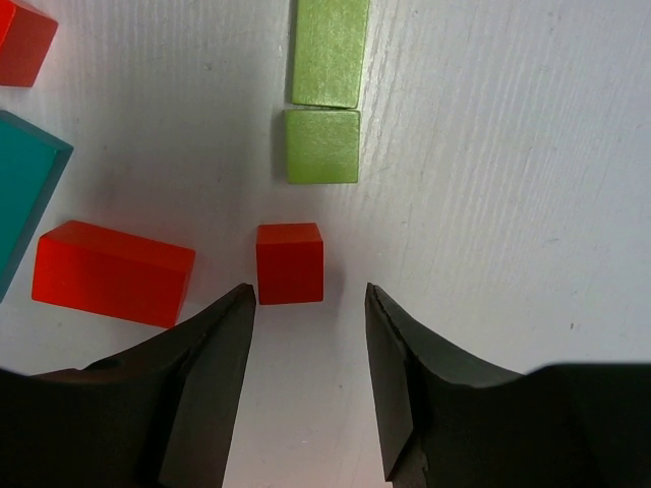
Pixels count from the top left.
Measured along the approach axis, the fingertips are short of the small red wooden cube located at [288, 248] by 11 mm.
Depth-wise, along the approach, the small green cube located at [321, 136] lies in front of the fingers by 34 mm.
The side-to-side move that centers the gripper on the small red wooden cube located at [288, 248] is 8 mm left.
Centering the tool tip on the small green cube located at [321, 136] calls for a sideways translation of 5 mm right.
